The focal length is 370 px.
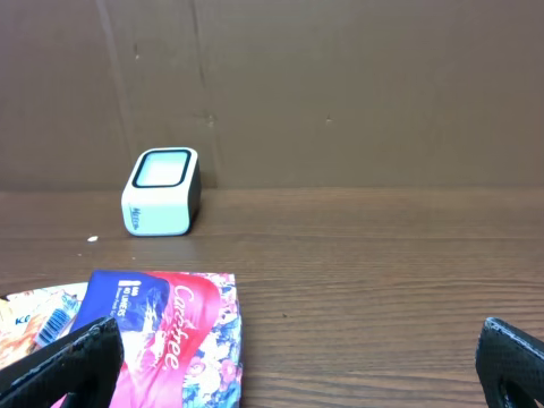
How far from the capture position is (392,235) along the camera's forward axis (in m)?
0.484

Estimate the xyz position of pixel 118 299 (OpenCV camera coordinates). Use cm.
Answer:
(-11.4, 7.1, 28.2)

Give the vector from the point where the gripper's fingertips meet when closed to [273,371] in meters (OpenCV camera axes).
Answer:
(-0.004, 0.104, 0.210)

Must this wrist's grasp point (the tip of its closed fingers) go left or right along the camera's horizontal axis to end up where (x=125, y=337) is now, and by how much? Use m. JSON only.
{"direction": "left", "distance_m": 0.105}

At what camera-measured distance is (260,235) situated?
506mm

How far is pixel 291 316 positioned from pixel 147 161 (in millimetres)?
327

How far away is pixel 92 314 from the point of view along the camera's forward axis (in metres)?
0.271

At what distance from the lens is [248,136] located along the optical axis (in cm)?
62.0

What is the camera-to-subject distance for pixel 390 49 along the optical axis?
1.755ft

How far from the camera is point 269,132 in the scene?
2.010 ft

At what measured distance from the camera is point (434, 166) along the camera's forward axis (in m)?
0.605

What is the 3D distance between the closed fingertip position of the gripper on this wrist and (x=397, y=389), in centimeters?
23.4

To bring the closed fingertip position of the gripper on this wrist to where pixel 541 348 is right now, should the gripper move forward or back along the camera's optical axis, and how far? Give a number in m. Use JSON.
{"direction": "back", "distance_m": 0.025}

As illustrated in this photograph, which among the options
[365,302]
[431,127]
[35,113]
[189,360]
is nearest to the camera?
[189,360]

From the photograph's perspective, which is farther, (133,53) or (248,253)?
(133,53)

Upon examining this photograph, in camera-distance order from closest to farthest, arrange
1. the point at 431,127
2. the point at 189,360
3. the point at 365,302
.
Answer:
the point at 189,360 → the point at 365,302 → the point at 431,127

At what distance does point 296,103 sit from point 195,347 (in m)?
0.431

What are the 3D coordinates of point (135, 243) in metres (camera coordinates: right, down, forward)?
(-0.183, 0.053, 0.508)

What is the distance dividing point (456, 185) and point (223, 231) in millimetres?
403

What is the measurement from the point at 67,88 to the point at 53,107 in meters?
0.044

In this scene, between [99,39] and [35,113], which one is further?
[35,113]

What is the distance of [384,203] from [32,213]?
563 millimetres

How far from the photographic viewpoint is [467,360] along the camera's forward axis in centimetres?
29.6

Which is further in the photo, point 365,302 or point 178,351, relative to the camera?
point 365,302

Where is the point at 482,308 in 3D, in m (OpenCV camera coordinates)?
(0.208, 0.104, 0.348)

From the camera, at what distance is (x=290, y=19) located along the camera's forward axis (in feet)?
1.755

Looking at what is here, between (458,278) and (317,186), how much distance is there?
0.303 meters
